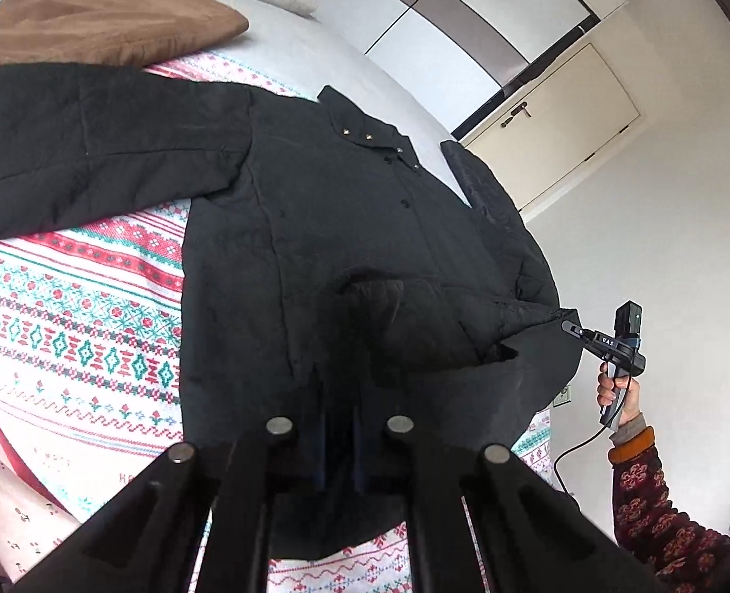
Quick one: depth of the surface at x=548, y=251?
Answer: 81.7 inches
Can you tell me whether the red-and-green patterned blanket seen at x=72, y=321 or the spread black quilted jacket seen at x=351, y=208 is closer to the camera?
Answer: The red-and-green patterned blanket
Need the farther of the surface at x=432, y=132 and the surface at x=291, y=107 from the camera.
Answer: The surface at x=432, y=132
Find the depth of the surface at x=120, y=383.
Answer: 4.7 inches
